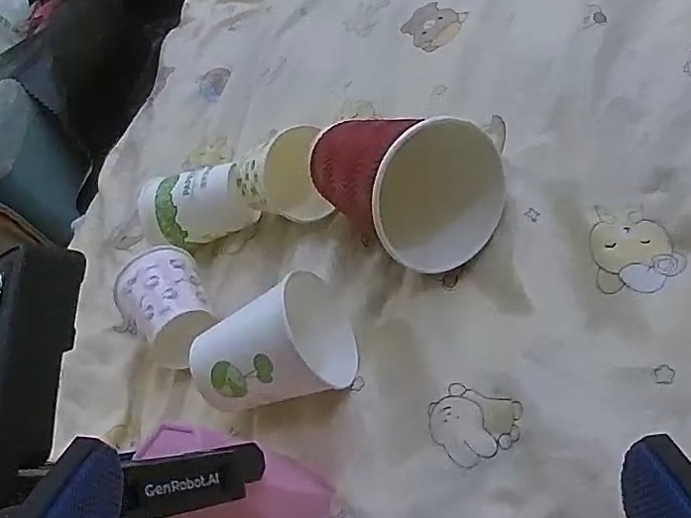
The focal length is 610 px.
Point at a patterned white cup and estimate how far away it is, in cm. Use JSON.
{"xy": [161, 295], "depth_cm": 40.8}
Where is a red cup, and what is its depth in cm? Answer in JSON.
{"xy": [348, 153], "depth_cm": 35.7}
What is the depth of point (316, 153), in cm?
40.8
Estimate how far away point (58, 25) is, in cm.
78.0
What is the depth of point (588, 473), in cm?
24.5
